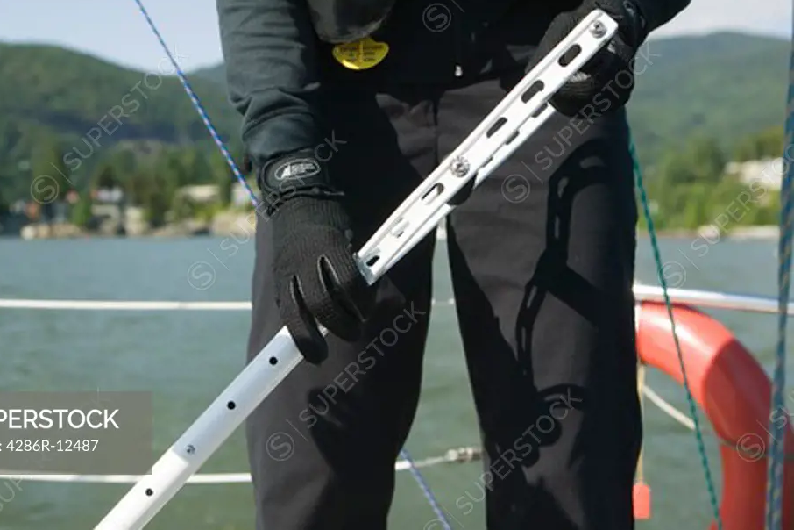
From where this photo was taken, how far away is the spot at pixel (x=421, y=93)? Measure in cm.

156.0 cm

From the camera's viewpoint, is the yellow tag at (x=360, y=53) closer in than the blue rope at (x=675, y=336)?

yep

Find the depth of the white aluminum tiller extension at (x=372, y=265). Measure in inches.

57.8 in

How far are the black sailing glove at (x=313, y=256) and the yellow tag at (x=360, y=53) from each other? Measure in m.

0.235 m

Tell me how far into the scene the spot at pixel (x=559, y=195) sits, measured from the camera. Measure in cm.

152.4 cm

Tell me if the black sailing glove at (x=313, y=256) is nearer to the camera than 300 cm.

yep

